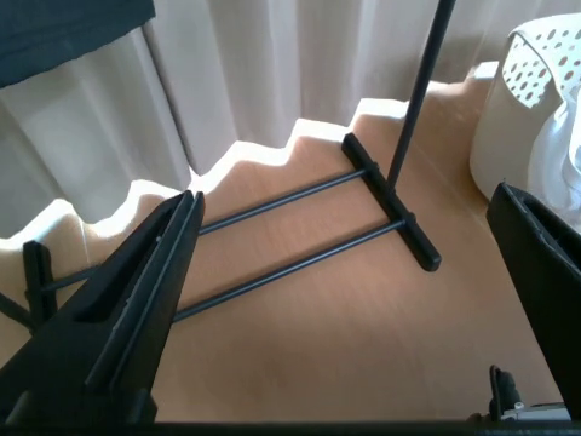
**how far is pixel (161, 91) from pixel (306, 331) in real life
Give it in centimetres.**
Approx. 52.0 centimetres

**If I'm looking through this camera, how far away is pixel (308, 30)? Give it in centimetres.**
Approx. 82.4 centimetres

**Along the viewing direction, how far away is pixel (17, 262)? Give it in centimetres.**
Approx. 86.5 centimetres

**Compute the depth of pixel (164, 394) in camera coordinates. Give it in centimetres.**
Approx. 71.2 centimetres

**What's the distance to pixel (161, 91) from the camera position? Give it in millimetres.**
Approx. 724 millimetres

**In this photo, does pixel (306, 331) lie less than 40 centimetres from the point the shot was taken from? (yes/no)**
No

